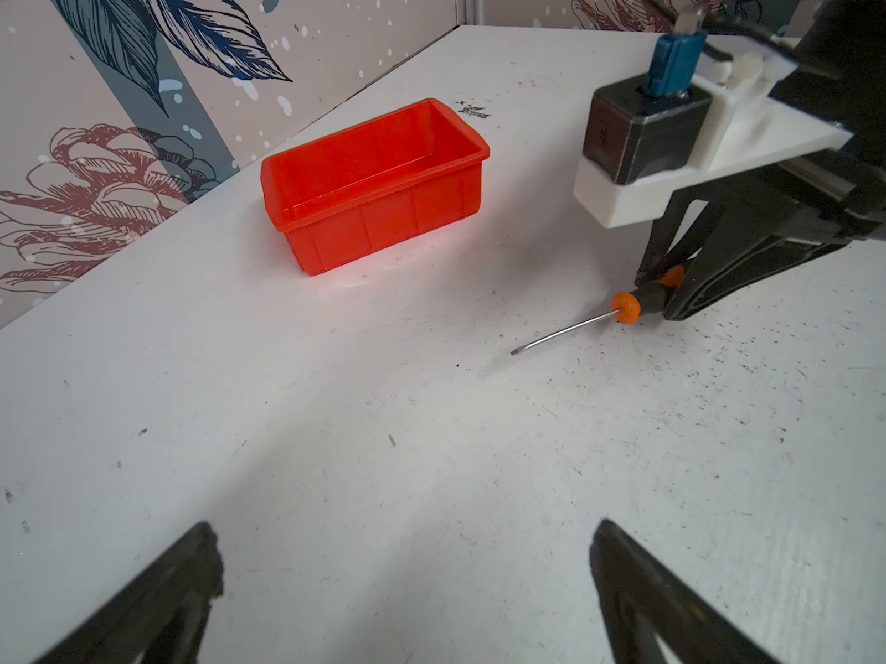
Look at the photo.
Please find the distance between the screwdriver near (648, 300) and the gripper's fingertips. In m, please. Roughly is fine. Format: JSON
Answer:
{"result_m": 0.21}
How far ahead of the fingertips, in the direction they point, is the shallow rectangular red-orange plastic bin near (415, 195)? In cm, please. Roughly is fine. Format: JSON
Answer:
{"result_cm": 28}
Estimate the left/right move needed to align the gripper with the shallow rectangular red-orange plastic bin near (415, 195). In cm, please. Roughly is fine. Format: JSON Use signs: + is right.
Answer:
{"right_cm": 2}
